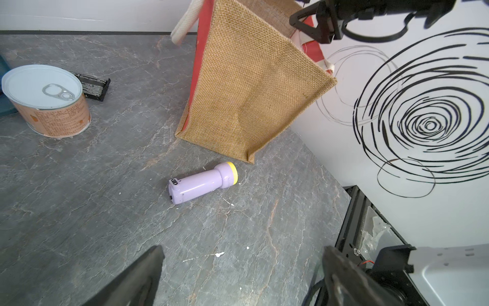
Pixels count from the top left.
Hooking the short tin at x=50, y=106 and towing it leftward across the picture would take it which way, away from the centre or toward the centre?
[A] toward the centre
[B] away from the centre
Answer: [B]
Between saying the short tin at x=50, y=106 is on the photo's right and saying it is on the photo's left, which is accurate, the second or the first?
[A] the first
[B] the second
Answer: [B]
